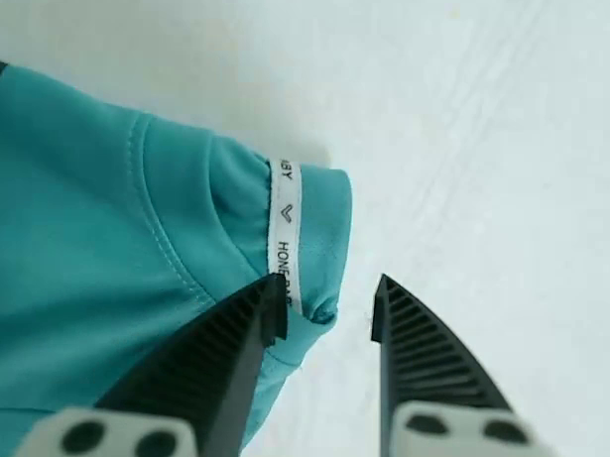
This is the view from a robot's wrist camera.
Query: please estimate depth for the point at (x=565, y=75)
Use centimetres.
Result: Roughly 16.3 centimetres.
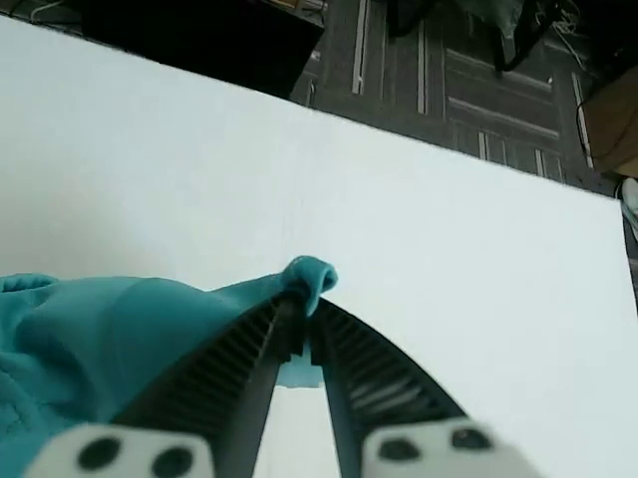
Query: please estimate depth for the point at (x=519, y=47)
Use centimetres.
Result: Roughly 159.7 centimetres.
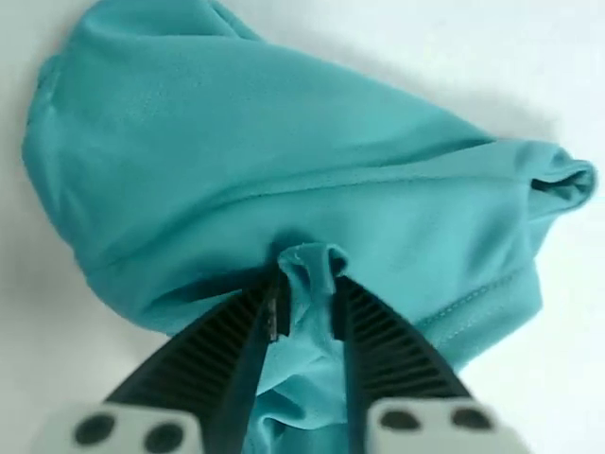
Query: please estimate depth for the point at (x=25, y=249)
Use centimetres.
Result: Roughly 17.2 centimetres.
